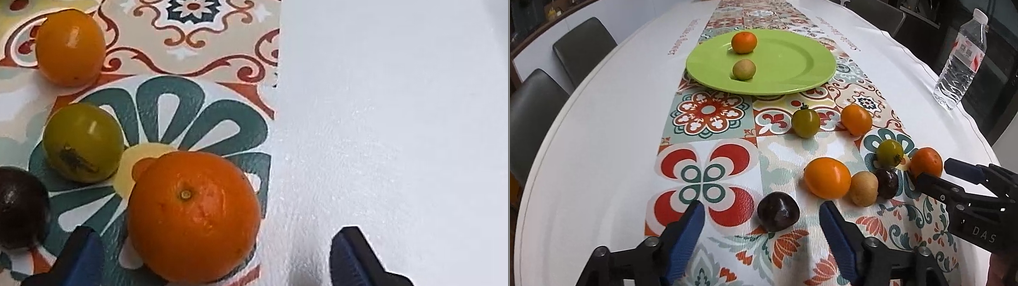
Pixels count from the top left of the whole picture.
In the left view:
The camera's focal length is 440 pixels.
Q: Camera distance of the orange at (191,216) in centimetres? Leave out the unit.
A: 11.4
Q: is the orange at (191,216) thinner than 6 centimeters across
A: Yes
